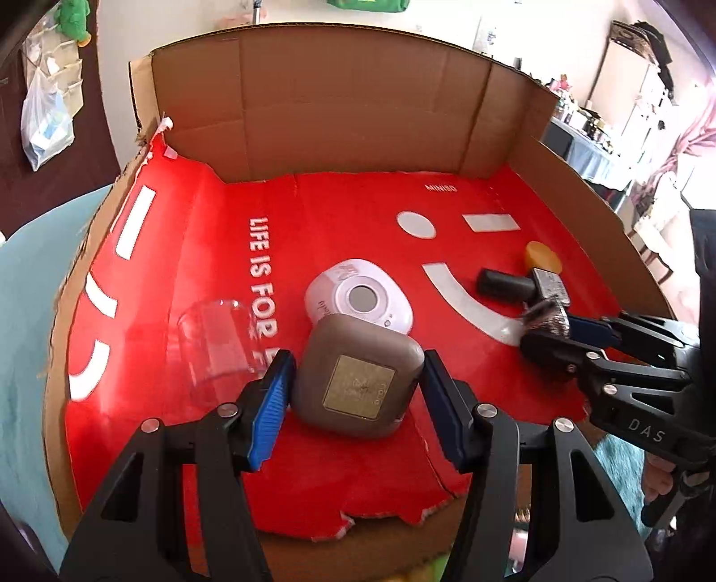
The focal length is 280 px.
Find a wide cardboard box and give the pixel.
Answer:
(336, 103)

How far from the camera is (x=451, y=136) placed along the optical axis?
0.230 meters

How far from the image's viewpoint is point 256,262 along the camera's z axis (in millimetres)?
167

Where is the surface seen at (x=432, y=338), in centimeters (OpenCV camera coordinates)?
(4.3, 2.9, 14.9)

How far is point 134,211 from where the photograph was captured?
4.86 inches

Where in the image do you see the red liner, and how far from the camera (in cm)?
(349,215), 20.5 cm

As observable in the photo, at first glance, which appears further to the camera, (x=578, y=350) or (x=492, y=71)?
(x=492, y=71)

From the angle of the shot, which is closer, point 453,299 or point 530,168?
point 453,299

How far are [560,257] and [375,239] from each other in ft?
0.599

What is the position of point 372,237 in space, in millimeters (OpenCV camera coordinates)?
(12, -34, 192)

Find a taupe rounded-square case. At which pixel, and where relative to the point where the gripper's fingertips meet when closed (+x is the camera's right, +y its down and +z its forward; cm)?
[358, 385], offset (0.1, 0.2, -3.3)

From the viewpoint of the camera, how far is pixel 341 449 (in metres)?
0.108

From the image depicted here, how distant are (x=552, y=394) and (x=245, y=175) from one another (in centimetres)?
28.9

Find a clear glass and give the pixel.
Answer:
(215,340)

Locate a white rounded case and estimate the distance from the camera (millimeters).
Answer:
(358, 300), 127 millimeters

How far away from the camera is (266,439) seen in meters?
0.074

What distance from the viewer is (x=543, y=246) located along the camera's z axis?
7.77 inches

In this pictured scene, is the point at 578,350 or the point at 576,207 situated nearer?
the point at 578,350

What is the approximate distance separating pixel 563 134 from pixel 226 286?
127.6 centimetres

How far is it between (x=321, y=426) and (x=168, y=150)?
0.220 meters

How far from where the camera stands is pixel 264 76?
151mm

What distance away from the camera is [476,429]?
0.070 m
